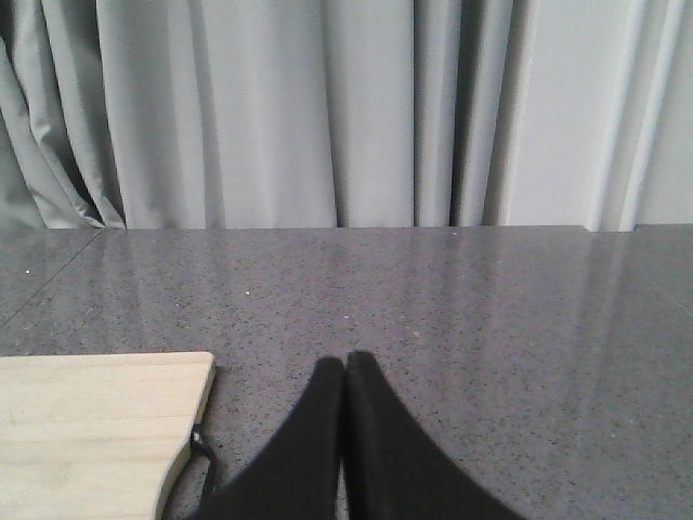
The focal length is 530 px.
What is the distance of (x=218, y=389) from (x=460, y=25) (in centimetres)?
50.4

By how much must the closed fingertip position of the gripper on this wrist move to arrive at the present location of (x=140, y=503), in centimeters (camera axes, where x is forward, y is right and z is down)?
(18.6, -12.0, 11.2)

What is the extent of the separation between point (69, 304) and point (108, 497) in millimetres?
291

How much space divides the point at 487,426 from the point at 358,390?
32.2 centimetres

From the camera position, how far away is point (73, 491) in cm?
31.0

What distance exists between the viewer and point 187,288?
577mm

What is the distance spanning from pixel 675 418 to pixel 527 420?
10.9 cm

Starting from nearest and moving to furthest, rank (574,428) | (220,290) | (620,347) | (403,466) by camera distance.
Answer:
(403,466), (574,428), (620,347), (220,290)

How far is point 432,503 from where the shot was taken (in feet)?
0.212

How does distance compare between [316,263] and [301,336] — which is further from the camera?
[316,263]

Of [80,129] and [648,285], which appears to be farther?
[80,129]

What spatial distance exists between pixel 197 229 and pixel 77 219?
161mm

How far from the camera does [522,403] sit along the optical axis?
1.338 feet

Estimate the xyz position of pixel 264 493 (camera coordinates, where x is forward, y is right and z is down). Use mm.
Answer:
(67, -11, 31)

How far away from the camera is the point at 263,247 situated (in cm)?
68.0

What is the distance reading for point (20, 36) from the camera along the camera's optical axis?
61.6 centimetres

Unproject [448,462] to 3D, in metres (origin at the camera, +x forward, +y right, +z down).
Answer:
(0.076, 0.014, 0.030)

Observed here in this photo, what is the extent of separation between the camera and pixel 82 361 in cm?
42.6

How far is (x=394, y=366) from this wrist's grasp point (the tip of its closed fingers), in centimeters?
34.1

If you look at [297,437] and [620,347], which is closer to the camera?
[297,437]

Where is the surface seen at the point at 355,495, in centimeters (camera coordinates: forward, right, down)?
(8.3, 0.1, 3.8)

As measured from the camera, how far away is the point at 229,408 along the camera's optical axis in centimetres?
40.0

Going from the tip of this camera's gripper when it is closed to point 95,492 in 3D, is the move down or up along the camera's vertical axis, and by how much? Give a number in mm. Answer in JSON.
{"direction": "down", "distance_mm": 110}

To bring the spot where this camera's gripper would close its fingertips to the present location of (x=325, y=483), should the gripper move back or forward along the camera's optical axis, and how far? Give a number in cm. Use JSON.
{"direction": "back", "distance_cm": 4.8}

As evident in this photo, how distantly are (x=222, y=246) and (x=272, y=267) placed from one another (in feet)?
0.305

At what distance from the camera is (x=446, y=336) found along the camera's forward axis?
0.494 meters

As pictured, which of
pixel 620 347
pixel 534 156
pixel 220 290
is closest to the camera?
pixel 620 347
